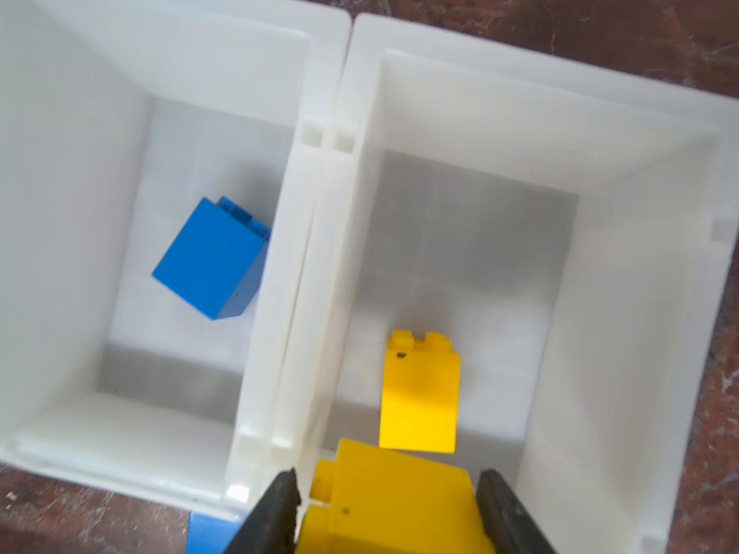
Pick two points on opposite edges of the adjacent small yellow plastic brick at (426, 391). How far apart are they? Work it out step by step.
Real span ~ 3.1 cm
Edges: (383, 388), (458, 394)
Apparent span = sqrt((458 - 383)**2 + (394 - 388)**2) = 75 px
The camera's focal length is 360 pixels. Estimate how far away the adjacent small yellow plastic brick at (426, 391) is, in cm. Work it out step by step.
Depth = focal length * real span / apparent span = 360 * 3.1 / 75 = 14.9 cm
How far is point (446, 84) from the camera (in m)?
0.107
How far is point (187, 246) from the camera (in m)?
0.151
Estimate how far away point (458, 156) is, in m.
0.166
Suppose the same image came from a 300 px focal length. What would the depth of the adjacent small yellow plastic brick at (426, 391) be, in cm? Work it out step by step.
Depth = focal length * real span / apparent span = 300 * 3.1 / 75 = 12.4 cm
